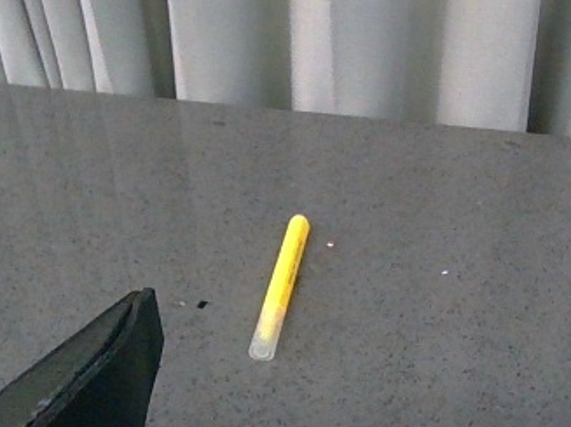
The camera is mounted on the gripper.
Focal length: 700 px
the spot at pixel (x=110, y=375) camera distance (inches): 3
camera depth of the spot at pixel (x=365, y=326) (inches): 17
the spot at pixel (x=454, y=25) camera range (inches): 24
